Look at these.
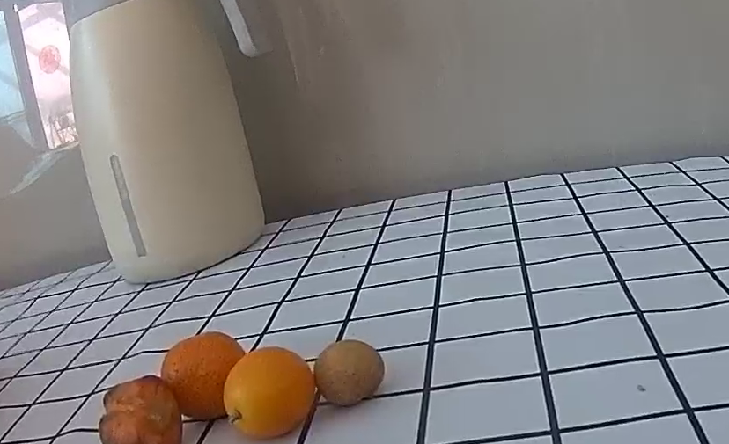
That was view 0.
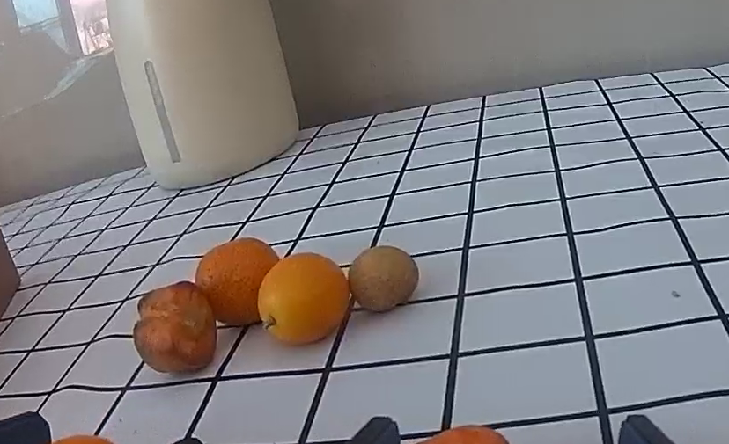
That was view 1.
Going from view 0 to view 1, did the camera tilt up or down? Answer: down
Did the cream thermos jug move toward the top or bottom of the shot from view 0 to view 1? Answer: top
